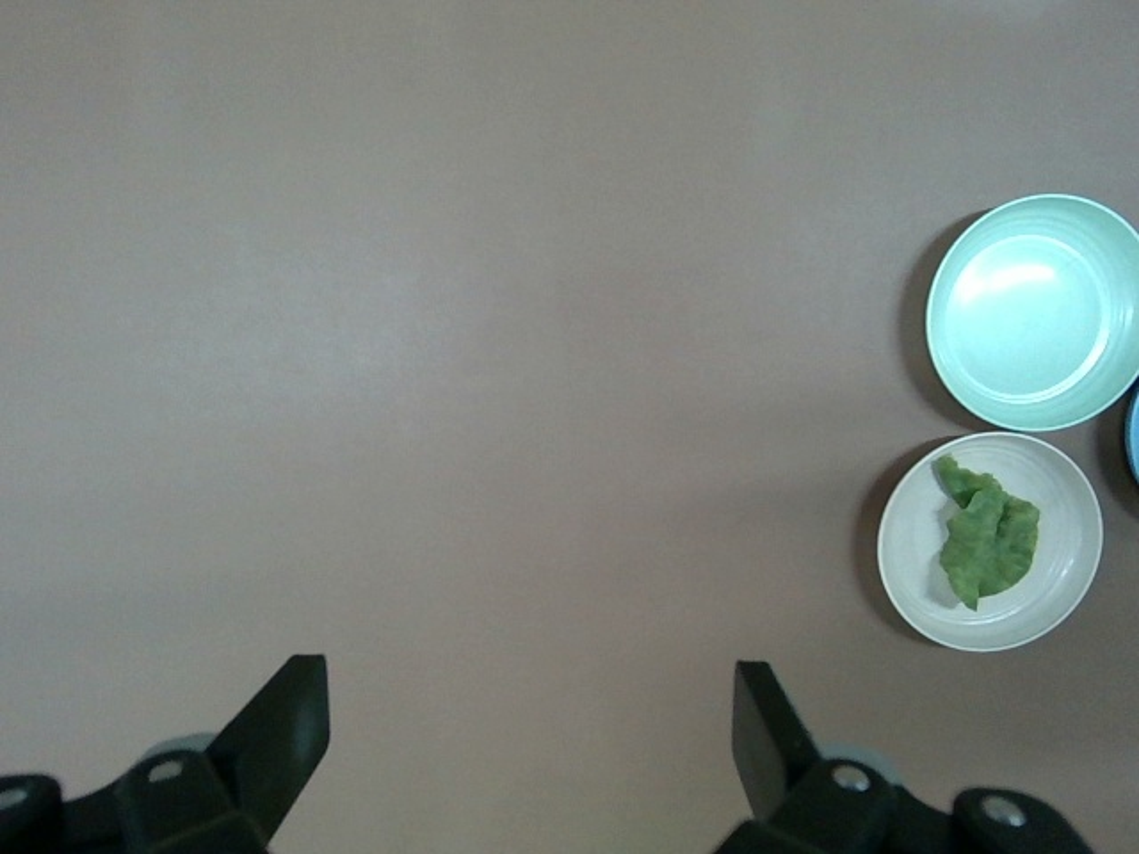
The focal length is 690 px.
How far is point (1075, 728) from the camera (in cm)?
64.7
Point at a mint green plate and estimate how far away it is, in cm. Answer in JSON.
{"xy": [1034, 294], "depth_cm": 59.4}
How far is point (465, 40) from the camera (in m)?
0.573
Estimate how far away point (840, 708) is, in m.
0.643
